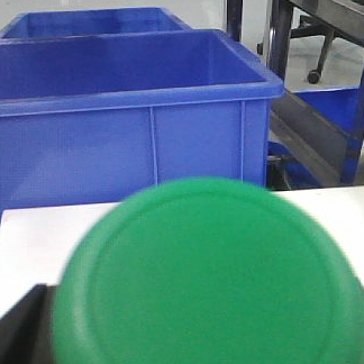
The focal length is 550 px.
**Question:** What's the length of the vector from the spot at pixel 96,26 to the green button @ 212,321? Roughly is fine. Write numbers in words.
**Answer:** one hundred twenty-five centimetres

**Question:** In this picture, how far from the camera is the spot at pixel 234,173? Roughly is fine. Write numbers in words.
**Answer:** sixty-four centimetres

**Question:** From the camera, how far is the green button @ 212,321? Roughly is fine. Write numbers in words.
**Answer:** eight centimetres

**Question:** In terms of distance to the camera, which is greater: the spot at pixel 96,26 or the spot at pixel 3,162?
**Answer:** the spot at pixel 96,26

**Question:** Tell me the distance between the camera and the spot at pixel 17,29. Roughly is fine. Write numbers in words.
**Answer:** one hundred thirteen centimetres

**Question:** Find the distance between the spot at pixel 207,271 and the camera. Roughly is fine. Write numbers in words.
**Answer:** eight centimetres

